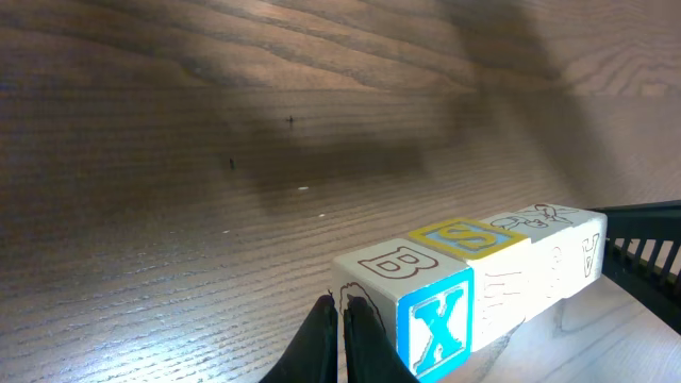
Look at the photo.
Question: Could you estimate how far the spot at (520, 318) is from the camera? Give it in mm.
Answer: 116 mm

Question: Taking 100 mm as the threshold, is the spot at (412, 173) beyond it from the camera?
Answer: yes

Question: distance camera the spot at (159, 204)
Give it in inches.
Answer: 5.6 in

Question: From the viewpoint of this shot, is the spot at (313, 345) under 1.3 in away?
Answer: no

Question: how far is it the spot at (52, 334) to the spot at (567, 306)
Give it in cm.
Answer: 37.6 cm

